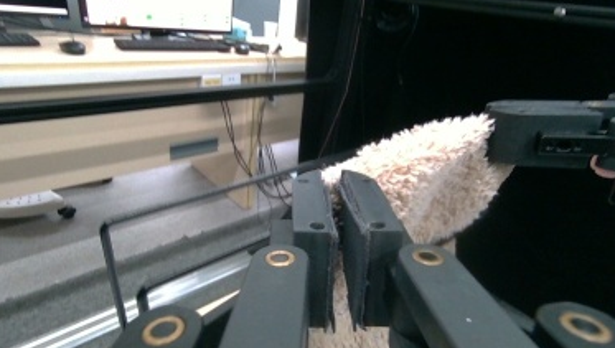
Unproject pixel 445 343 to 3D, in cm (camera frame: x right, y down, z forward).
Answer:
(2.0, 2.5, 5.2)

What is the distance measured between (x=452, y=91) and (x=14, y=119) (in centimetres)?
123.2

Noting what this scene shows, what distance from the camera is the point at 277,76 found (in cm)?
154.0

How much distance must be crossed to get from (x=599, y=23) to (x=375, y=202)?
3.511 ft

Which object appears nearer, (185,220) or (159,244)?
(159,244)

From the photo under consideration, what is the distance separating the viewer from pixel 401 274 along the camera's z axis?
7.0cm

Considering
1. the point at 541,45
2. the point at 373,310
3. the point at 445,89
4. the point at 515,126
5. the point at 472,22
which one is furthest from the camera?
the point at 445,89

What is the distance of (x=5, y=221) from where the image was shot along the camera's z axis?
56.41 inches

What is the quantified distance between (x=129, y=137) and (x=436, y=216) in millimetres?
1301

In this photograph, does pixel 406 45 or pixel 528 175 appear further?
pixel 406 45

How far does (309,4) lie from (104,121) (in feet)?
2.59

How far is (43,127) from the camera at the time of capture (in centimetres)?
106.7

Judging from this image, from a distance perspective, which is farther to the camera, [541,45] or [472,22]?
[472,22]

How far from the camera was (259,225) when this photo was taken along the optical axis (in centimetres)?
165.8

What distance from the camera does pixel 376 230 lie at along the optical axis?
80 mm

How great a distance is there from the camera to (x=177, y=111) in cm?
133.5

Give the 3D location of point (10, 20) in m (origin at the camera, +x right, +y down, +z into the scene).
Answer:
(-1.113, -0.575, 1.302)

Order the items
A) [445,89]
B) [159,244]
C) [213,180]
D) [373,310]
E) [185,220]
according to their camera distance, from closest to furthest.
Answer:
[373,310] → [445,89] → [159,244] → [185,220] → [213,180]

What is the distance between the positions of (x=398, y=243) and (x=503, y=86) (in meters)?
1.20

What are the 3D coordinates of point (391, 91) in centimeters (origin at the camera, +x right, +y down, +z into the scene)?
(32.7, -32.2, 142.0)

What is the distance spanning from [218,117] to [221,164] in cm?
38.3

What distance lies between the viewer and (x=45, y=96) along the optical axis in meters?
1.00

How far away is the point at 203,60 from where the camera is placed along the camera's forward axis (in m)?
1.32
